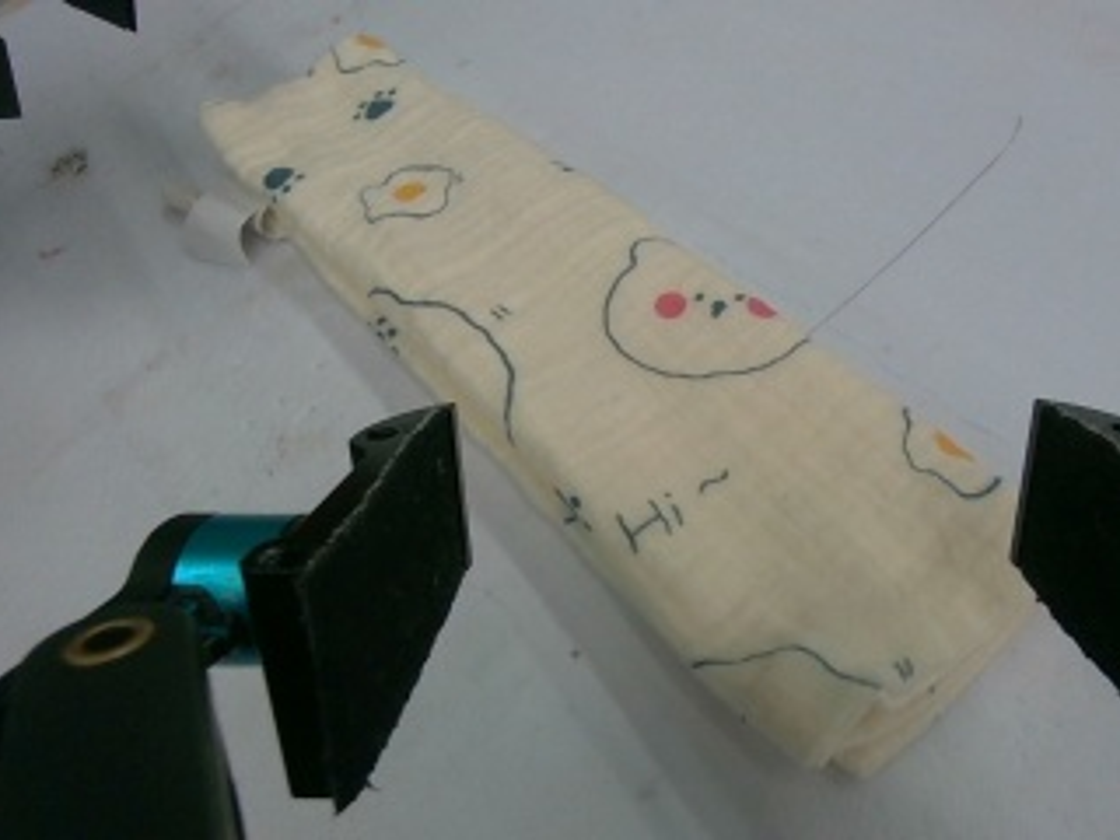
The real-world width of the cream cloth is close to 6.9 centimeters.
